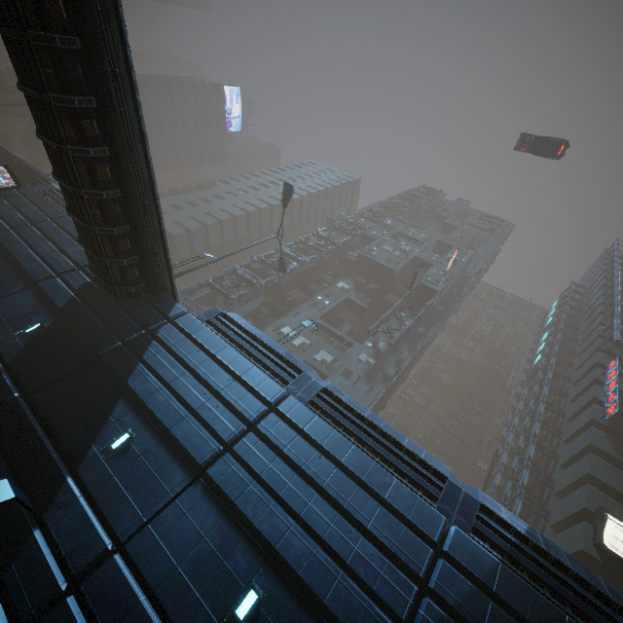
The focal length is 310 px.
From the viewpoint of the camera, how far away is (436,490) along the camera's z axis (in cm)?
950

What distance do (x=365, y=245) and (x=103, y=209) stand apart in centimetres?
4105

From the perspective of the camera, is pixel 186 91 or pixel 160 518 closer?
pixel 160 518

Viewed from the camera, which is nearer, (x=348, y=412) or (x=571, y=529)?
(x=348, y=412)

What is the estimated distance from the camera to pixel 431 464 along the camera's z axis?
1019 cm

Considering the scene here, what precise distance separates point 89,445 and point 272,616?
6653mm

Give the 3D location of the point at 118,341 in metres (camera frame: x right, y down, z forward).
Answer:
(-7.39, 1.13, 11.91)

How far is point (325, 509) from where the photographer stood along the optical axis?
834cm

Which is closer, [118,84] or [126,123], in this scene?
[118,84]

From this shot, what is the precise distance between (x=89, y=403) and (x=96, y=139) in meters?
8.39

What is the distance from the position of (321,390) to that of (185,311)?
22.5ft

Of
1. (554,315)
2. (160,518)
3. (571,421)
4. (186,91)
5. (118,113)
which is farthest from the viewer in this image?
(186,91)

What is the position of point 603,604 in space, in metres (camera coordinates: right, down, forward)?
(7.40, 7.42, 7.91)

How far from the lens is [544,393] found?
33.4m

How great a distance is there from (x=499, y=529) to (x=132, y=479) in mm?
10408

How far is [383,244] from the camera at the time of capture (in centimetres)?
4638

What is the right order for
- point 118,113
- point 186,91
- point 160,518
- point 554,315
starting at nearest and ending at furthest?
point 160,518
point 118,113
point 554,315
point 186,91

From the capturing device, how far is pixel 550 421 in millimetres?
35625

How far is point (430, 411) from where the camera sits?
5819 centimetres

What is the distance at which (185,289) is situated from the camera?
1291 inches

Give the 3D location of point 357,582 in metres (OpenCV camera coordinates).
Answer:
(1.10, 6.43, 7.39)

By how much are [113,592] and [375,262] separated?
131 feet

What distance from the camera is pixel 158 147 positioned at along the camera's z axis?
6844 cm
